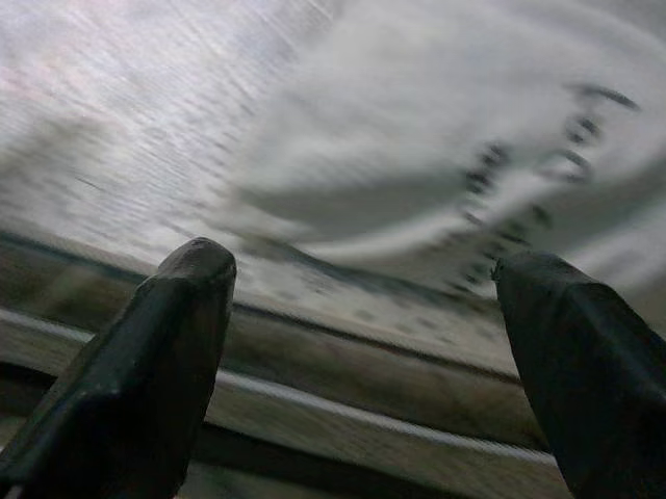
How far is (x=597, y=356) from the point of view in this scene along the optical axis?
65mm

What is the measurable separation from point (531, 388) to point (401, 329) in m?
0.207

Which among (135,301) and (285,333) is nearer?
(135,301)

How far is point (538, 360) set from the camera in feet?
0.270

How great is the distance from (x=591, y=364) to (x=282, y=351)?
0.778 ft

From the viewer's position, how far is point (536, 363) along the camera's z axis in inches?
3.29

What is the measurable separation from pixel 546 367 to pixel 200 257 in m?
0.071

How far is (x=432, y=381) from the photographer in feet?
0.912

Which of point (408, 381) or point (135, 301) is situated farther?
point (408, 381)

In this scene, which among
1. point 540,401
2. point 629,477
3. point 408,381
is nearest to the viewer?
point 629,477

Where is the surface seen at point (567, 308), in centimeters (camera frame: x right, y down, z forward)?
(4.0, 1.1, 7.3)

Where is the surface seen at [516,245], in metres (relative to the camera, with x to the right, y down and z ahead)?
(0.105, 0.000, 0.244)

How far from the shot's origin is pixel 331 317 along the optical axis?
0.292 meters

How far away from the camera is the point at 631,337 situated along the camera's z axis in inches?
2.50

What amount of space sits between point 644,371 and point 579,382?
1.2 centimetres

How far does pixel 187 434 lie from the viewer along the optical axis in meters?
0.076

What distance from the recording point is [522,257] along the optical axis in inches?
3.89

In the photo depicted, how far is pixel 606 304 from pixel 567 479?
0.032 meters

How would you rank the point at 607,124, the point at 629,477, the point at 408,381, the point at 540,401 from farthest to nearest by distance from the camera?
the point at 408,381
the point at 607,124
the point at 540,401
the point at 629,477

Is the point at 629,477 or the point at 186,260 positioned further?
the point at 186,260

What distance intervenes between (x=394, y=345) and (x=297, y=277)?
0.082m

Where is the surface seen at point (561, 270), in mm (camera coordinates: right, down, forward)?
(45, 5, 84)

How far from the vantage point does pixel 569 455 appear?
0.240 feet
